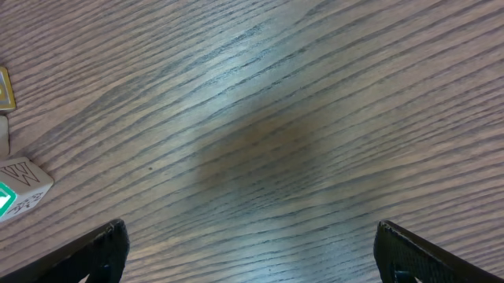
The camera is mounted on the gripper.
(1) Tell me how far the end effector's fingertips are from the umbrella-marked cube @ 27,183. Measure in centimeters. Return JSON.
Solution: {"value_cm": 17.6}
